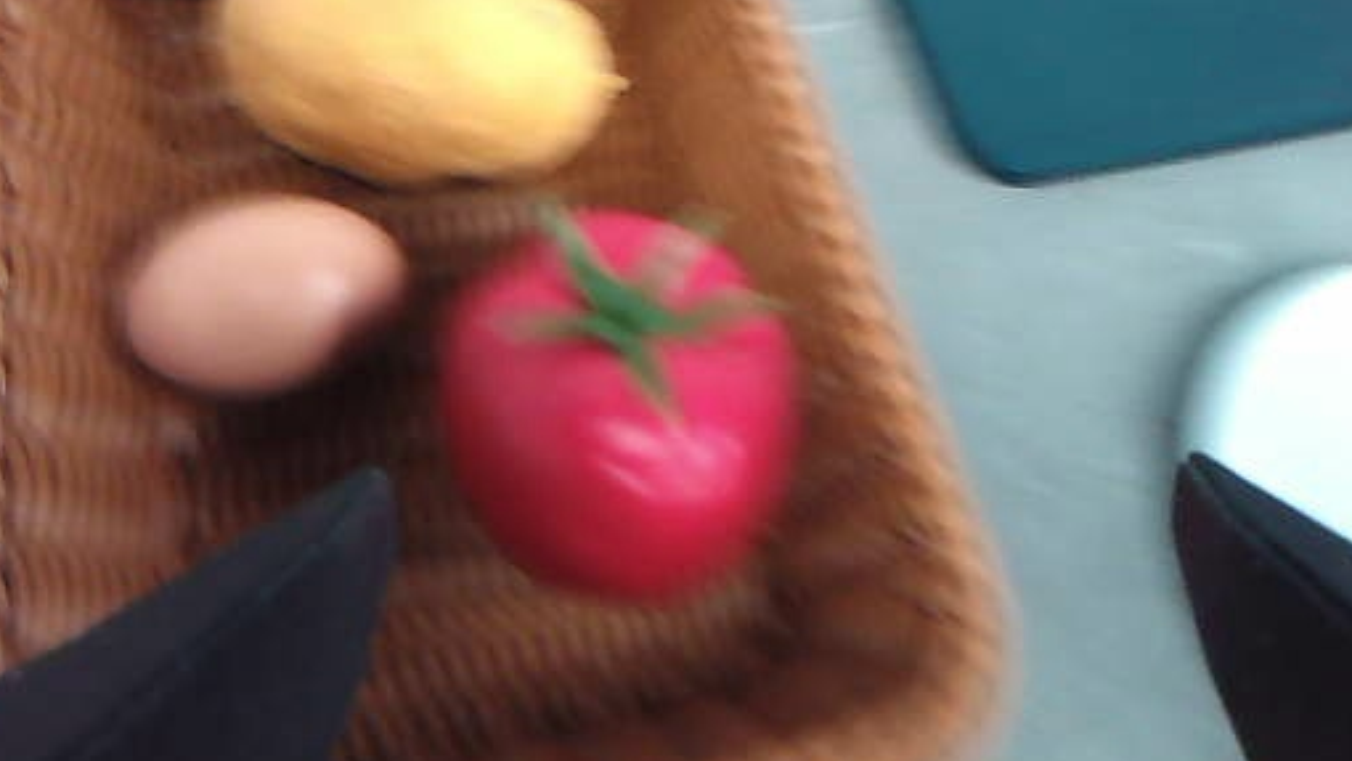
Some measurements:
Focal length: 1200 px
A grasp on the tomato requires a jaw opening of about 7.4 cm.
